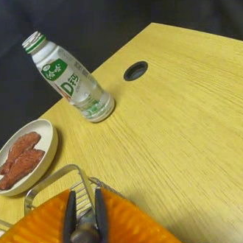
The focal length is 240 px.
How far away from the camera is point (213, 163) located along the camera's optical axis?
235 mm

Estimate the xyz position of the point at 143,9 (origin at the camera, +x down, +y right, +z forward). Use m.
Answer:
(-0.337, 0.067, 0.580)

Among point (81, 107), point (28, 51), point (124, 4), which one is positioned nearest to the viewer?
point (28, 51)

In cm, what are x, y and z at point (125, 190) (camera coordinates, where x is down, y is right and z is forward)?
(9.4, 0.7, 27.7)

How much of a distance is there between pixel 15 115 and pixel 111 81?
295mm

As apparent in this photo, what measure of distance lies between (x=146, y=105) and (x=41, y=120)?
9.93 inches

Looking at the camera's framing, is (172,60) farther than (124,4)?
No

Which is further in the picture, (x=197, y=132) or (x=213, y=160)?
(x=197, y=132)

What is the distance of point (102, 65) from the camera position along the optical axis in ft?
2.028

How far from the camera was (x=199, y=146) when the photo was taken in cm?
26.2

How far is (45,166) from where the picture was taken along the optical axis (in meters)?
0.390

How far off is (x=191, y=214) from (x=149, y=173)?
0.273ft

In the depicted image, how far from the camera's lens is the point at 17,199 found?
0.387 meters

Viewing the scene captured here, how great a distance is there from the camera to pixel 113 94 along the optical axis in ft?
1.546

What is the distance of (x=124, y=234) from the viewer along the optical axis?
0.098 metres

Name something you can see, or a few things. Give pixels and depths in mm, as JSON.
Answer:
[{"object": "translucent orange ribbed plastic plate", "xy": [124, 227], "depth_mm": 104}]

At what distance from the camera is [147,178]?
10.75 inches

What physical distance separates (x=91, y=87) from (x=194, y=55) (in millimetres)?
189
